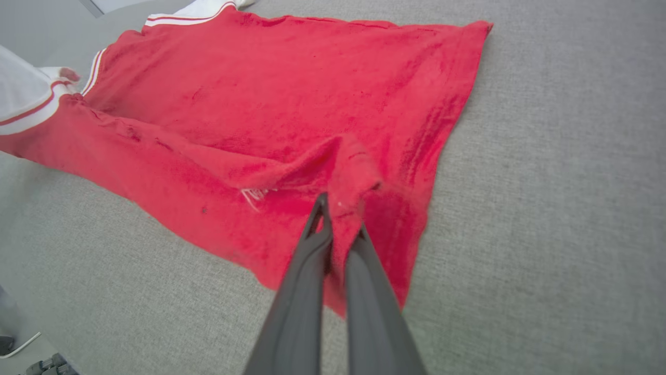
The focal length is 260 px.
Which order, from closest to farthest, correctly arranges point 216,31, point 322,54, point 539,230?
point 539,230, point 322,54, point 216,31

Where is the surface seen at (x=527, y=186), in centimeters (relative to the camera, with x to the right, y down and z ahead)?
(11.5, 0.1, 14.7)

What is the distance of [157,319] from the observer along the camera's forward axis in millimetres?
171

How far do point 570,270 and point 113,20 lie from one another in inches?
28.90

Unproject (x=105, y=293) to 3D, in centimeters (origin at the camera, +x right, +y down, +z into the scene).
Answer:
(-17.5, 8.4, 19.0)

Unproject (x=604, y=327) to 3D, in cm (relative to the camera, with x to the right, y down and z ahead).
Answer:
(13.1, 6.8, 11.3)

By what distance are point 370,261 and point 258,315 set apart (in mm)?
115

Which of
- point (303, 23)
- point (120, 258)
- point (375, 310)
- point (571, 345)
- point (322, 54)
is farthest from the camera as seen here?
point (303, 23)

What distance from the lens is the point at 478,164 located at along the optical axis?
0.519 ft

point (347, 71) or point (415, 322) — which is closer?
point (415, 322)

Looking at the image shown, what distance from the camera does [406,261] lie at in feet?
0.47

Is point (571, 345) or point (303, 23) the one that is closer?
point (571, 345)

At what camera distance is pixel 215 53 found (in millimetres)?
276

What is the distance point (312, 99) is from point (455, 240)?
0.486 ft

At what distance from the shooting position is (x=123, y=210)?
213 mm

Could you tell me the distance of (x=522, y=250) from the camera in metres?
0.13

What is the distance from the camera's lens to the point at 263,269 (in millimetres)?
158

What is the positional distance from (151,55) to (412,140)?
0.34m

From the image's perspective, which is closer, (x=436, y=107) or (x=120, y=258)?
(x=436, y=107)

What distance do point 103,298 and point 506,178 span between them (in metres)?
0.30

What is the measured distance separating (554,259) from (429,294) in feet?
0.22

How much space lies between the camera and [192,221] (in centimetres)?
18.3

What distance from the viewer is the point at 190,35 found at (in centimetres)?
31.0
